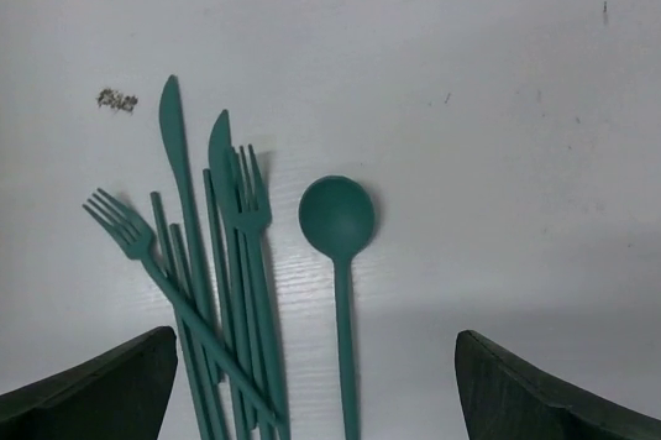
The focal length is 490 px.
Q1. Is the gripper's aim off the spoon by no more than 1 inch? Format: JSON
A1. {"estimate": false}

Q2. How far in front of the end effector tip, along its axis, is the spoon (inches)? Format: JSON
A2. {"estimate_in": 4.7}

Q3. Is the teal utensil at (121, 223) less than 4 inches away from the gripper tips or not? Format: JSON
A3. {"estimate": false}

